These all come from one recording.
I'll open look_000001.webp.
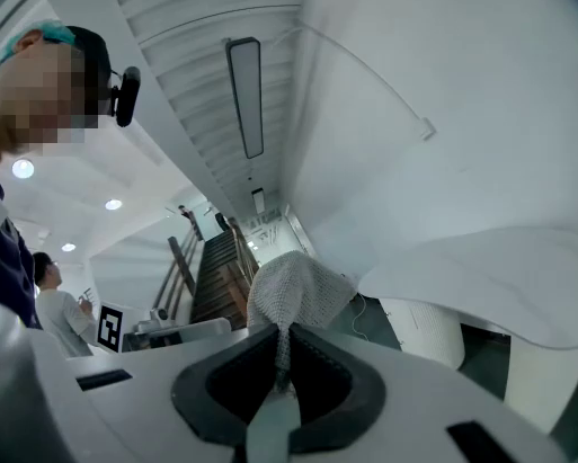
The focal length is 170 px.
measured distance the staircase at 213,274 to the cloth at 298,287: 3.61 m
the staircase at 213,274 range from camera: 3.26 m
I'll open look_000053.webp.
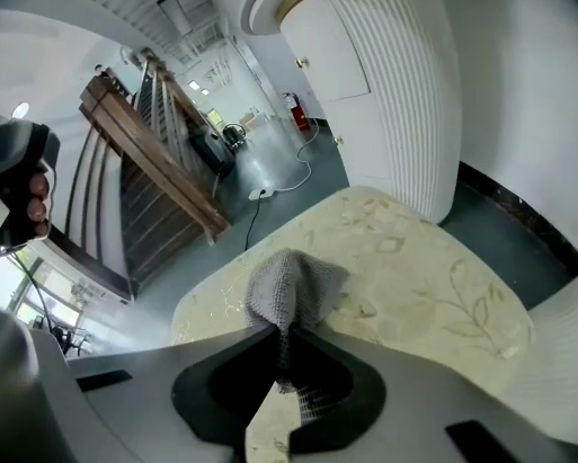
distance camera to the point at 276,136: 2.29 m
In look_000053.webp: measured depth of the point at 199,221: 1.09 m
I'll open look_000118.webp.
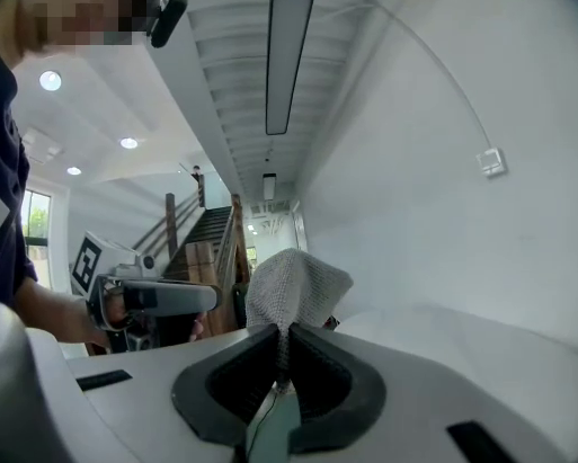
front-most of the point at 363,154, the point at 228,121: The point at 363,154
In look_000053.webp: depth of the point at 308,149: 1.48 m
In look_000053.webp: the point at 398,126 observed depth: 0.30 m
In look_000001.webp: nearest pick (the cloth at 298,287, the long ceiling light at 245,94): The cloth
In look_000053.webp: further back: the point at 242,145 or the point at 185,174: The point at 242,145
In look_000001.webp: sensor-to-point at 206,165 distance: 1.90 m
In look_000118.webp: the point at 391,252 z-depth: 1.03 m
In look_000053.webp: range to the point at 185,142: 1.54 m
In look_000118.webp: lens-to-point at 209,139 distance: 1.56 m
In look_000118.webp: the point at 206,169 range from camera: 5.21 m
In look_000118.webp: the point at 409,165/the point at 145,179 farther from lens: The point at 145,179
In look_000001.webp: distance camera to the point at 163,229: 3.14 m
